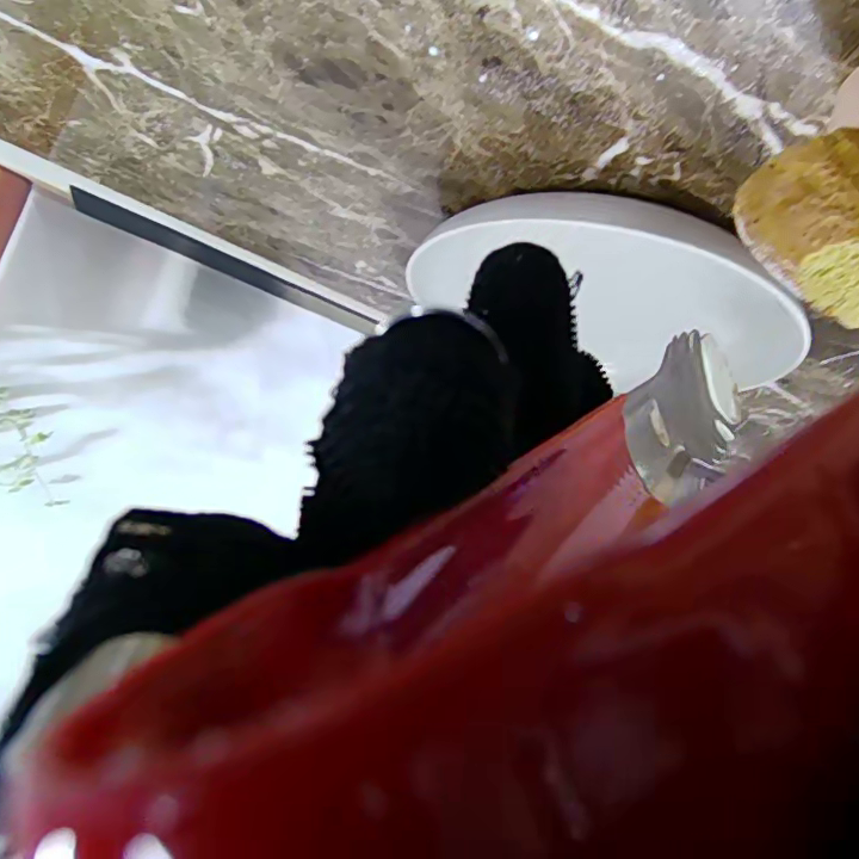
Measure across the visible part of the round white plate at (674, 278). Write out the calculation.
True span ≈ 22.7 cm
Opposite edges: (456, 215), (796, 366)
Span in pixels = √((796 − 456)² + (366 − 215)²) = 372 px
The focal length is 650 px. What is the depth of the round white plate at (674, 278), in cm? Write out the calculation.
Depth = focal length × true span / span in pixels = 650 × 22.7 / 372 = 39.7 cm
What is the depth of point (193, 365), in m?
0.635
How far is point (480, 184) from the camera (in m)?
0.368
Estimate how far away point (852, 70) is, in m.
0.231
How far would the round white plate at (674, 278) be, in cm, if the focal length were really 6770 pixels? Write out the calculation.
Depth = focal length × true span / span in pixels = 6770 × 22.7 / 372 = 413.1 cm
